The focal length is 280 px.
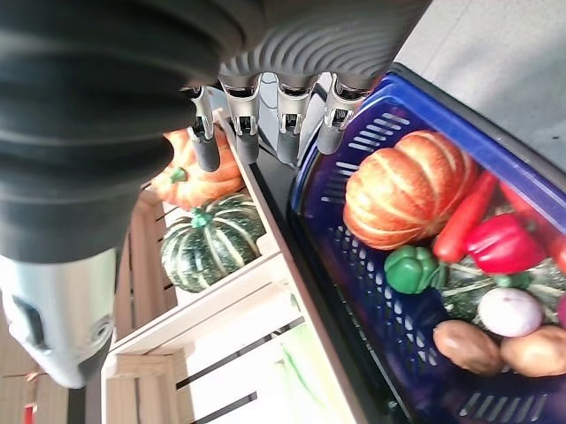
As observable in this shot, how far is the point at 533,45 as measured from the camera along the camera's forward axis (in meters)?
0.533

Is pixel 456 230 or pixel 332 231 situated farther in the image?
pixel 332 231

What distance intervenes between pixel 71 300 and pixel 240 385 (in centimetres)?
55.5

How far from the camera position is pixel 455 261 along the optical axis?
17.41 inches

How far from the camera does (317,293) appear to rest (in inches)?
17.80

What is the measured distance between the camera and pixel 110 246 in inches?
2.47

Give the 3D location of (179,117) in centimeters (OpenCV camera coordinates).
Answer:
(-1.9, -2.3, 6.1)

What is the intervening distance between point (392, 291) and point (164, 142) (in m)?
0.527

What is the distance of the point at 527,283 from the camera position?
1.304 ft

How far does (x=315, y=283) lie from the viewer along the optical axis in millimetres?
467

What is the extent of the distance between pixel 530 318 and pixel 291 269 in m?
0.321

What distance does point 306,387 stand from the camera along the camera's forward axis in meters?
0.393

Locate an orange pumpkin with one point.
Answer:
[190,177]

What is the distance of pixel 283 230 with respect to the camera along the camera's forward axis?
1.784ft

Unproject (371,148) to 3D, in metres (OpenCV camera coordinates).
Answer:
(0.194, -0.145, 0.527)

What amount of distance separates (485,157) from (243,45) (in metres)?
0.329

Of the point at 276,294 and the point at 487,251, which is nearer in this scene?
the point at 487,251

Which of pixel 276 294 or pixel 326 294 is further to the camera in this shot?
pixel 276 294
